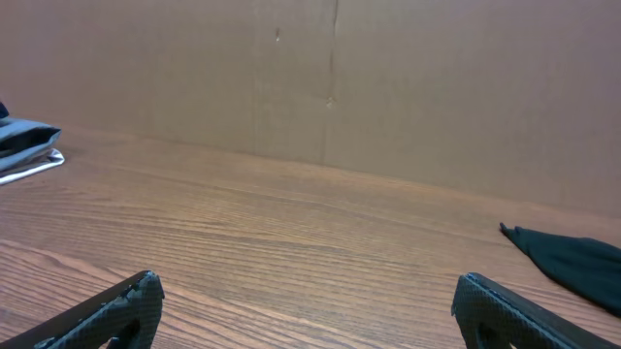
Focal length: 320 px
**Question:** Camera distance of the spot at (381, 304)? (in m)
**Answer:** 0.330 meters

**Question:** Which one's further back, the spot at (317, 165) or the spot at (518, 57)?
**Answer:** the spot at (317, 165)

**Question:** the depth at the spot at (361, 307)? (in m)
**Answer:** 0.324 meters

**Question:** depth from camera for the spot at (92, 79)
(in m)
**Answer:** 0.688 meters

